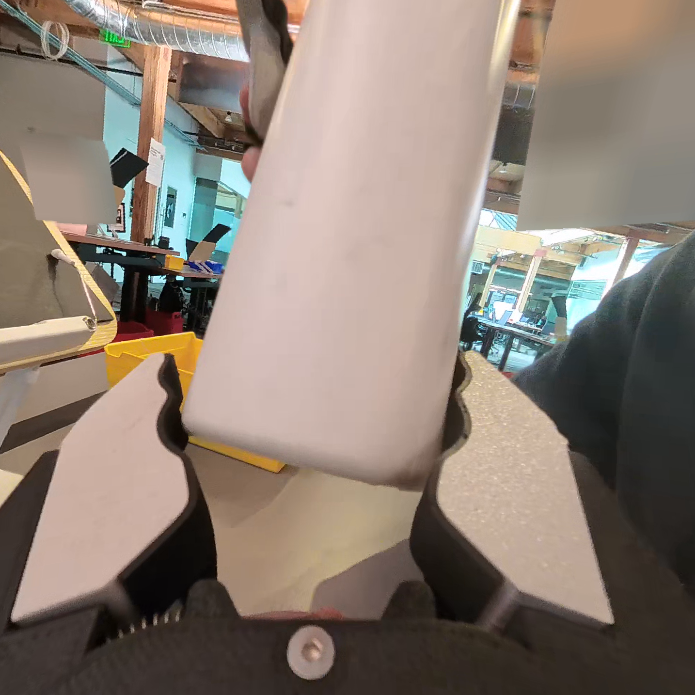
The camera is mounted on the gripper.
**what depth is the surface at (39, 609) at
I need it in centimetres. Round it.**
5 cm

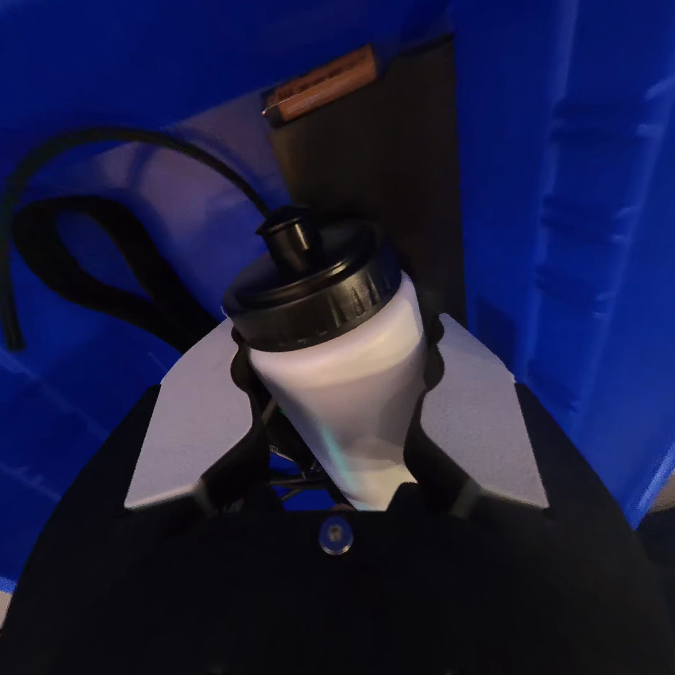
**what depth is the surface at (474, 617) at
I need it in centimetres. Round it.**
4 cm

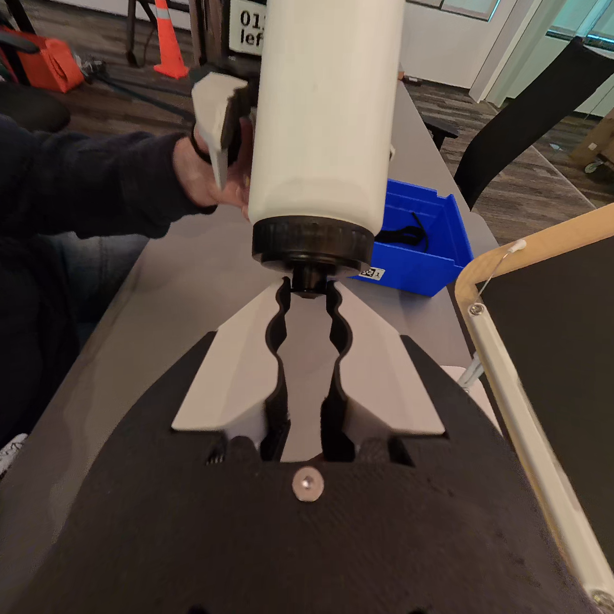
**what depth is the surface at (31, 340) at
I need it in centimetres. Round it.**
31 cm

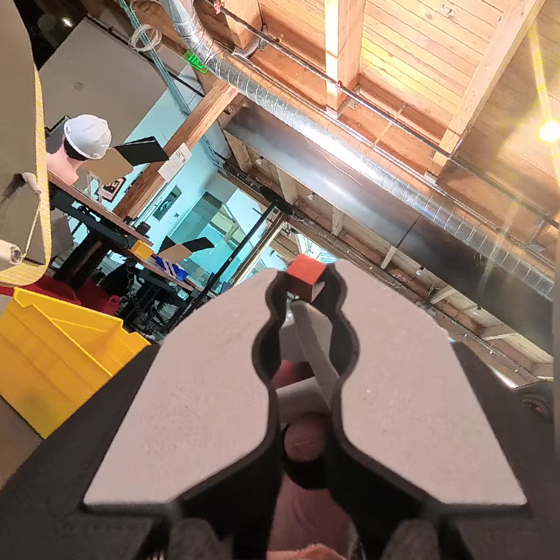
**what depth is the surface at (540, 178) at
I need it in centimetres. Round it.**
379 cm

